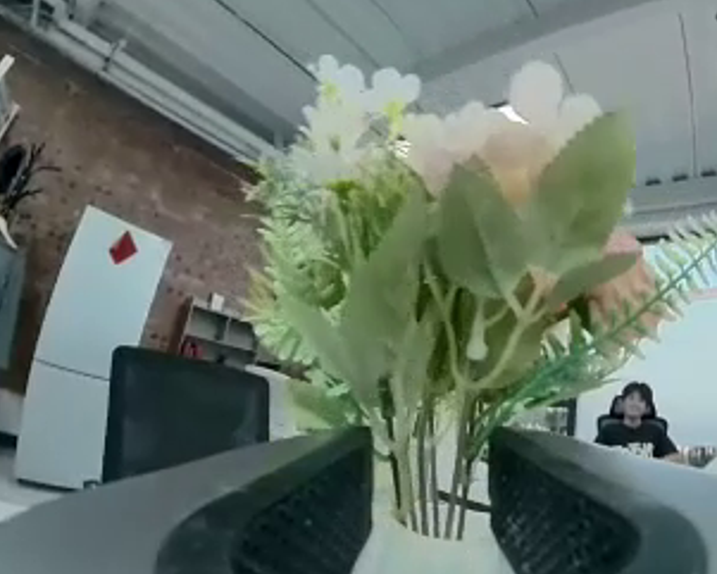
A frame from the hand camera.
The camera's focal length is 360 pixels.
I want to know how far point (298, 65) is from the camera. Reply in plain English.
The camera is 7.2 feet from point (298, 65).
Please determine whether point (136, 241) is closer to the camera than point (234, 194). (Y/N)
Y
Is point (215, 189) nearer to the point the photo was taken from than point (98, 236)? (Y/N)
N
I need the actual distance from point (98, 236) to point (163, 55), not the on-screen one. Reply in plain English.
Somewhere around 5.2 feet.
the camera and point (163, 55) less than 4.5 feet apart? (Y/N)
N
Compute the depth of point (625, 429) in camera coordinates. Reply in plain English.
Point (625, 429) sits about 6.0 feet away.
